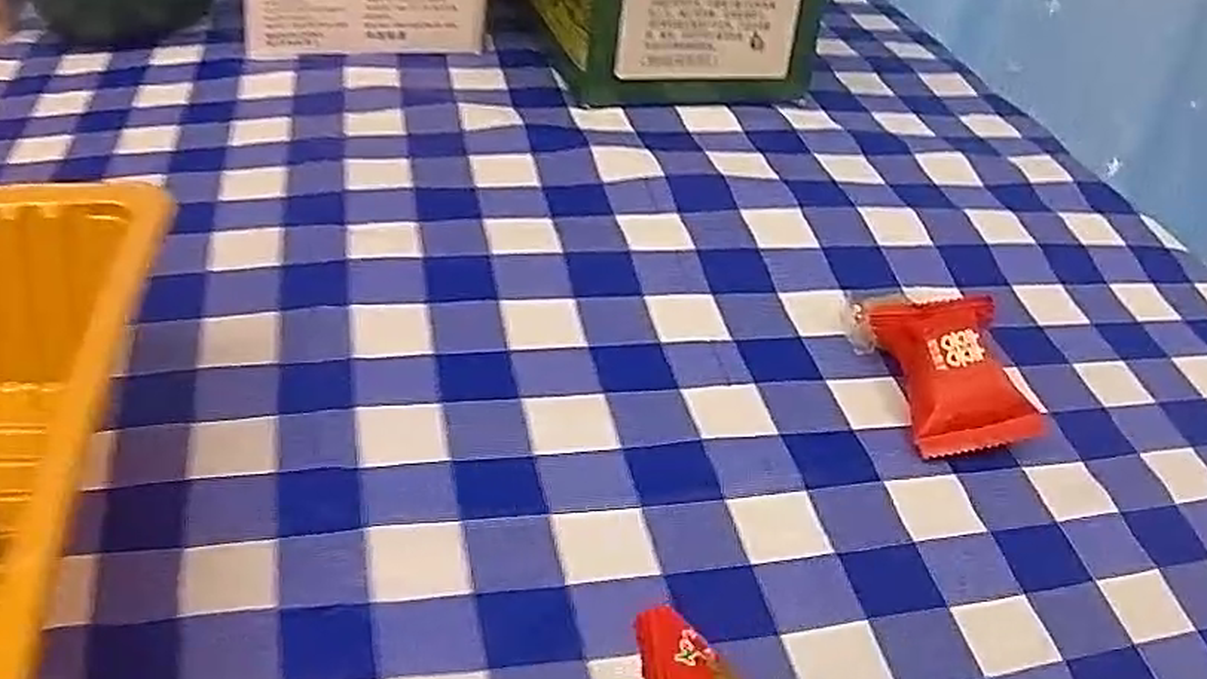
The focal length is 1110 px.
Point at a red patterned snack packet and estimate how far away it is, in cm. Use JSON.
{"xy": [965, 401], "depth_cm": 38.8}
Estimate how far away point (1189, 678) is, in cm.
32.8
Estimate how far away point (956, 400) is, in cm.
38.8
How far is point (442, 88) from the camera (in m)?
0.545
